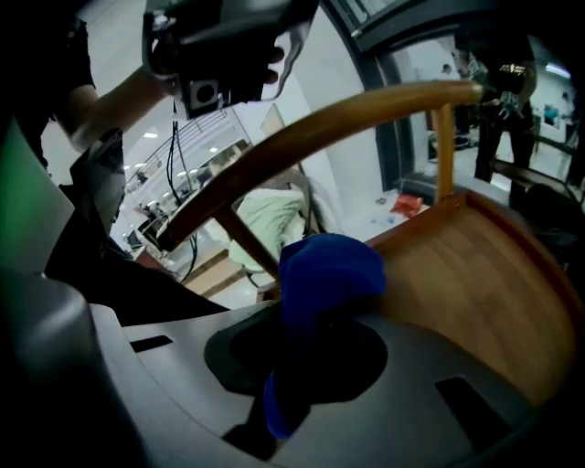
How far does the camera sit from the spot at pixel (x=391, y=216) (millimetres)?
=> Around 520 mm.
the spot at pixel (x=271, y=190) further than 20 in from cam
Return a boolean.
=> true
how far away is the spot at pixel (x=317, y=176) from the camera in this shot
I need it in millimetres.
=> Looks like 662 mm.
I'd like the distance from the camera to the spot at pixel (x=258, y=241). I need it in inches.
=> I'd estimate 5.6 in.
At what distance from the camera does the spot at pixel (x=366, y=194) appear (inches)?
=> Around 23.4 in.
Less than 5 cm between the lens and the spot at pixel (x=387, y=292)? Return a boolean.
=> false
